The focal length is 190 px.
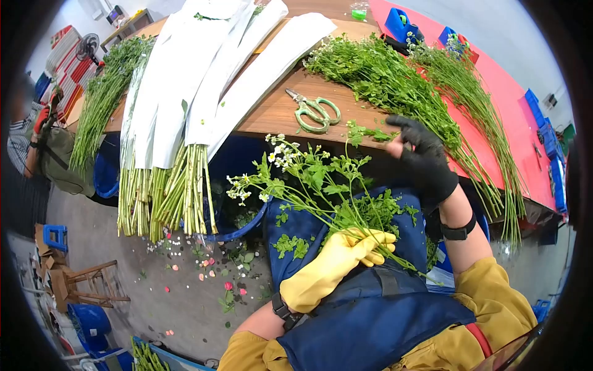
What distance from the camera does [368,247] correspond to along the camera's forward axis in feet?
0.934

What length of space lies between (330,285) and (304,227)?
22.6cm

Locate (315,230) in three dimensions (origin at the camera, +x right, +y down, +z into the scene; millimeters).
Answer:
(63, 125, 497)

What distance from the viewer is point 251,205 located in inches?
41.31

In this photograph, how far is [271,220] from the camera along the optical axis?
540mm

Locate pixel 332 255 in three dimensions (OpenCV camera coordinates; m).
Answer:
(0.066, 0.119, 0.294)

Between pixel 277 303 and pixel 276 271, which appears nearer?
pixel 277 303

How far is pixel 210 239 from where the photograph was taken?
0.591m

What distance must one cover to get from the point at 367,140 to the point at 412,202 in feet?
0.813

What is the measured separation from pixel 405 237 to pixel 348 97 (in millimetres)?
394

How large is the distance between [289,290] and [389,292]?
16.9 centimetres

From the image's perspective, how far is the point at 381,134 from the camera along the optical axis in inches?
14.64

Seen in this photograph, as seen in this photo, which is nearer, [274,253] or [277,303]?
[277,303]

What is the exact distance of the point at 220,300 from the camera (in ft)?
3.112

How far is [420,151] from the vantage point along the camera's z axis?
23.1 cm

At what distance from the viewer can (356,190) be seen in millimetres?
525

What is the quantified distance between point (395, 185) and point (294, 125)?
1.158 feet

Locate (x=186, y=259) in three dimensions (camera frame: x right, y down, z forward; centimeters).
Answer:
(-70.0, 50.9, 104.9)

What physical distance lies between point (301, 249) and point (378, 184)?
0.294 meters

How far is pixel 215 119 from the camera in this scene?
39.0 centimetres
